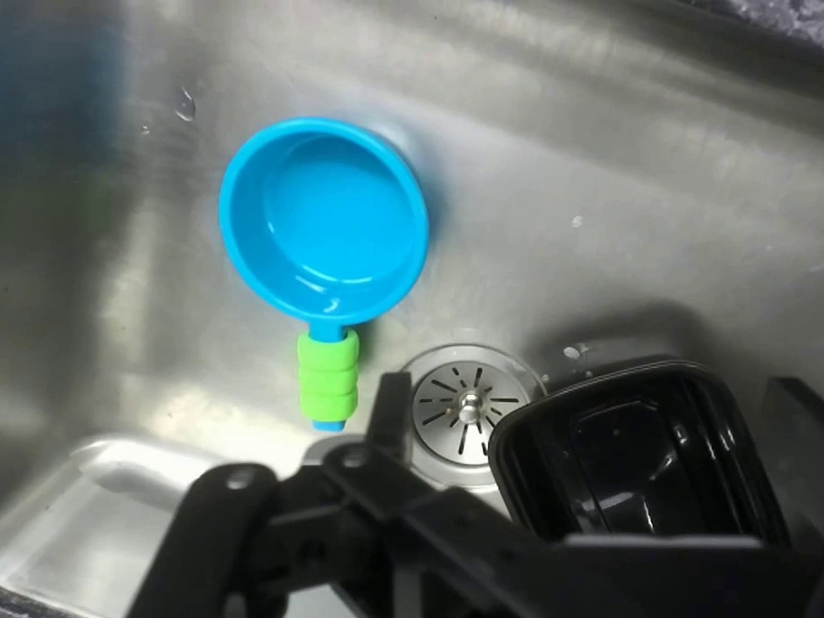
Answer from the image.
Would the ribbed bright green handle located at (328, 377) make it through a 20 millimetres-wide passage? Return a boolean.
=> False
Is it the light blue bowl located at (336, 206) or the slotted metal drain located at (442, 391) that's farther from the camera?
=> The slotted metal drain.
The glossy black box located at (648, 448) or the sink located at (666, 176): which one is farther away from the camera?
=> The glossy black box.
